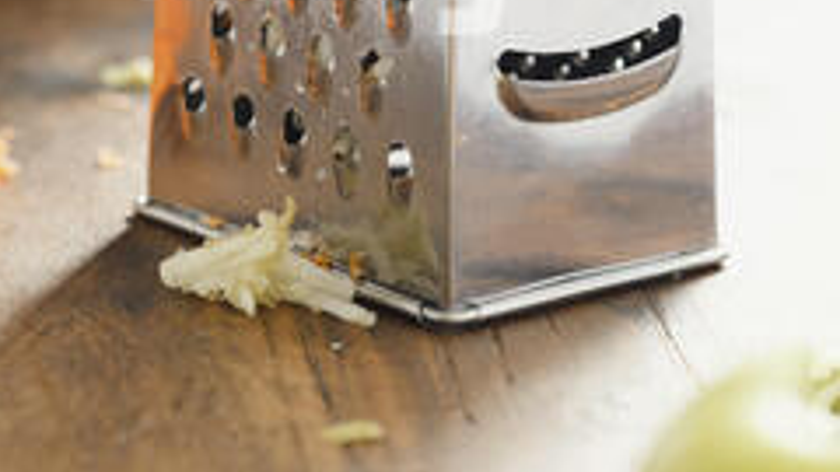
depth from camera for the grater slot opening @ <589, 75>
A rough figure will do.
Close to 77 cm.

